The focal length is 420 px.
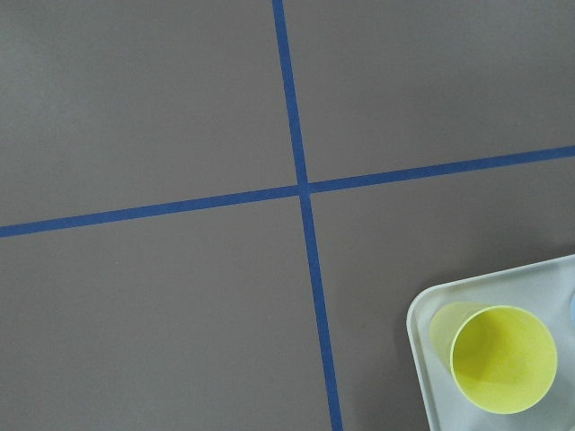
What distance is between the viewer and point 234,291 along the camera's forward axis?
0.385m

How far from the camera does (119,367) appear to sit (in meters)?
0.383

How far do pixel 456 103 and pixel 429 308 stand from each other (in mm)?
192

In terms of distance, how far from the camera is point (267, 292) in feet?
1.263

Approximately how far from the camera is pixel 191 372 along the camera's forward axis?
38.2 cm

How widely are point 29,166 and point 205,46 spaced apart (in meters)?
0.201

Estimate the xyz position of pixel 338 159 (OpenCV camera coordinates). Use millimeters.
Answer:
(47, -55, 390)

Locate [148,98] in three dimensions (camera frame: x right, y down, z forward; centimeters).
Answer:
(-13.1, -11.3, 39.4)

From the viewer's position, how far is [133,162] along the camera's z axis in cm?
39.1

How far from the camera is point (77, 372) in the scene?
383mm

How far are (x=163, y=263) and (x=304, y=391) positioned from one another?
17.5 cm

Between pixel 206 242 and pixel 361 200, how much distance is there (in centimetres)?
14.9

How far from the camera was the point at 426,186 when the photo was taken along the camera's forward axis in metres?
0.388

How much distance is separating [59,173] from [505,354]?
16.79 inches

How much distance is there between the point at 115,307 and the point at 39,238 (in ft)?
0.316

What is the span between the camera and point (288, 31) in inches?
15.58

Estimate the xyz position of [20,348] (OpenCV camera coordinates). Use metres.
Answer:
(-0.248, 0.121, 0.385)

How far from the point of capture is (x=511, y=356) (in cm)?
34.0
